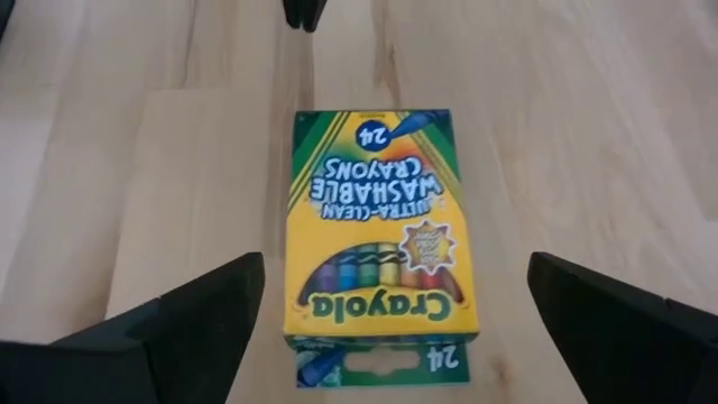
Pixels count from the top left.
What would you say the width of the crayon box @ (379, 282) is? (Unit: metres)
0.070 metres.
